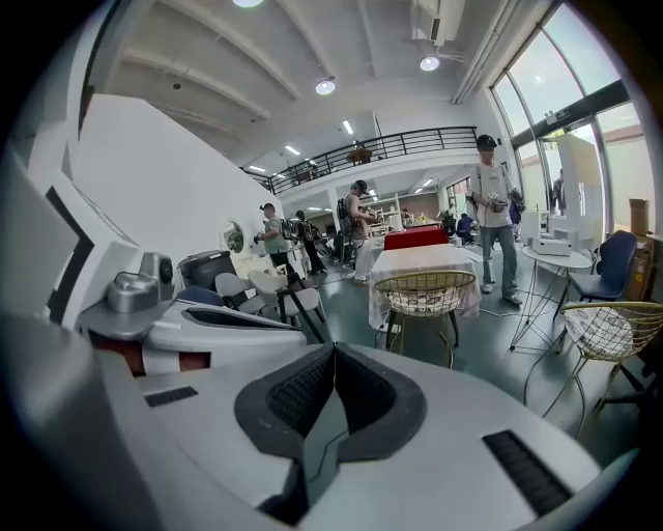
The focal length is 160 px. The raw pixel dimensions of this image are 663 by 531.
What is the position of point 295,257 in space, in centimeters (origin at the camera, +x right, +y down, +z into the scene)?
(-82.6, -15.5, 330.6)

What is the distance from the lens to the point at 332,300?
2187 mm

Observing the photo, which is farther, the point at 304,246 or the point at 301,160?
the point at 301,160

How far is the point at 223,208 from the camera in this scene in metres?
2.262

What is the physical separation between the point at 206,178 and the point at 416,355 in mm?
3473

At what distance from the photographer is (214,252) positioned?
1446 mm

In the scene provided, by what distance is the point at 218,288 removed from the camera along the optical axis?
1308mm

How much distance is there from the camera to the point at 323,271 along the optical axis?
3.655 metres

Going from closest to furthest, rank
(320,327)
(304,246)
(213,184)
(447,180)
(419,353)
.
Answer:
(419,353) < (320,327) < (213,184) < (304,246) < (447,180)

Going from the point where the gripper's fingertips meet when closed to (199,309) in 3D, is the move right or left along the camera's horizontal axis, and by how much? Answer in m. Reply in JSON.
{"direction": "left", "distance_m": 0.094}

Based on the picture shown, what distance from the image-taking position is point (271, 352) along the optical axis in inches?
3.00

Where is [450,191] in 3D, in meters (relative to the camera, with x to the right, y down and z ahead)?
(4.497, -2.857, 4.935)

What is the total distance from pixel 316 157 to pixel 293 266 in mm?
3990

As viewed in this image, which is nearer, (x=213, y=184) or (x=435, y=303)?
(x=435, y=303)

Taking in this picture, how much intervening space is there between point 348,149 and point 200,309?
591.7 centimetres

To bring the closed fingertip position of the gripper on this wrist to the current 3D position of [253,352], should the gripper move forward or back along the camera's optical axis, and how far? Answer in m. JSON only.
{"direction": "back", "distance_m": 0.039}

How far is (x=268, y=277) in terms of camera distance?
4.467ft

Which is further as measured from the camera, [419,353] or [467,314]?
[419,353]

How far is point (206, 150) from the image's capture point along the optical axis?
188.5 cm

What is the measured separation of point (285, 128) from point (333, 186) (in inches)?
92.57

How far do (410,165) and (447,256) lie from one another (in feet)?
14.184

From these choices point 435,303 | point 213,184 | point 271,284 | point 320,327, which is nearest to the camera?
point 435,303

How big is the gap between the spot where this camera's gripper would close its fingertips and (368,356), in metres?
0.034

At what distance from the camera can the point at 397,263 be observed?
3.300 feet

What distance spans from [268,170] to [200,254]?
16.608ft

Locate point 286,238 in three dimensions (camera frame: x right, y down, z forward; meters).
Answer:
(-0.936, -0.528, 2.971)

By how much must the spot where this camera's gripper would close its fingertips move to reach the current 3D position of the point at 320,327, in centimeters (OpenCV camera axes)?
(-13.7, 60.8, 148.6)
